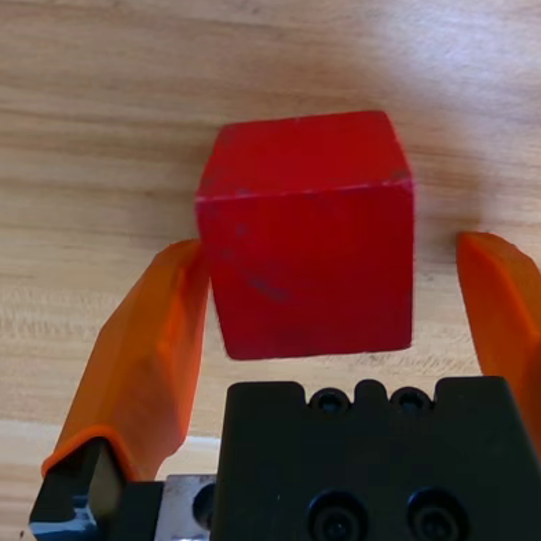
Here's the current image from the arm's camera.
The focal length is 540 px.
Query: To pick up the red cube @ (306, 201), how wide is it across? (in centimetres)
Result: 4 centimetres
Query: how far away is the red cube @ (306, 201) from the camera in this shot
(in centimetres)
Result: 10 centimetres
